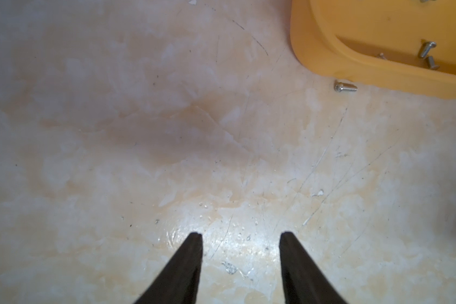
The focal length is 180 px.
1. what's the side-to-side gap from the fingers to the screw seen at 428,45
right by 20.9 cm
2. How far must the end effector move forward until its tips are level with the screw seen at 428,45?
16.0 cm
